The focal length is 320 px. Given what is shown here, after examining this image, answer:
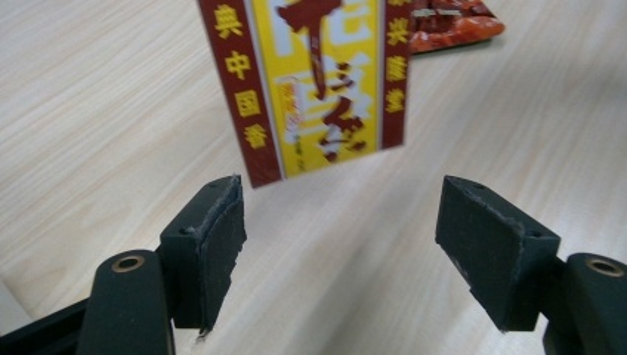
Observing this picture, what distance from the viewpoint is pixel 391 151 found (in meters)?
0.18

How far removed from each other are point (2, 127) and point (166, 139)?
129 millimetres

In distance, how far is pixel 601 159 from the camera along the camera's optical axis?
16.9 centimetres

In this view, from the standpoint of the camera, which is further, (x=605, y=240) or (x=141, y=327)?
(x=605, y=240)

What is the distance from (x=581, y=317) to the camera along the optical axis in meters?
0.06

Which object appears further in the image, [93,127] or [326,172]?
[93,127]

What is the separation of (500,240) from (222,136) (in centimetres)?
16.7

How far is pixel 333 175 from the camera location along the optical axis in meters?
0.18

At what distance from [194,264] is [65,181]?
0.19m

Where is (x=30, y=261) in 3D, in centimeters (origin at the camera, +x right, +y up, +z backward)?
(-15.1, -4.4, -17.0)

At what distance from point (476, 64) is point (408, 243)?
5.42 inches

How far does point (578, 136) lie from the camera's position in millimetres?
177

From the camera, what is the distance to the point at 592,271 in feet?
0.21

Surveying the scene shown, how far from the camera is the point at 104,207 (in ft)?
0.60

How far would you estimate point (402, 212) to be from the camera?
0.539ft

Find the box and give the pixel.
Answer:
(314, 82)

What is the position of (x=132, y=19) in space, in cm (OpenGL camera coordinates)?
(-16.2, 14.1, -28.5)

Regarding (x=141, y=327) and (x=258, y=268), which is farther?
(x=258, y=268)
